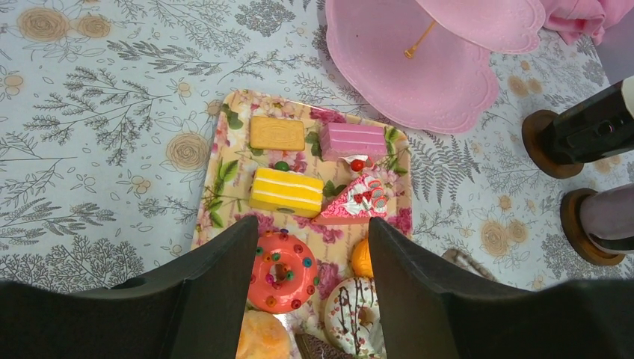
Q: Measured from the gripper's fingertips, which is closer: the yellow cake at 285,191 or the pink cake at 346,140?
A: The yellow cake
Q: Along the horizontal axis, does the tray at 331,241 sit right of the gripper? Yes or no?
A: Yes
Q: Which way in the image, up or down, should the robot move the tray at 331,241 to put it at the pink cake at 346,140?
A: Up
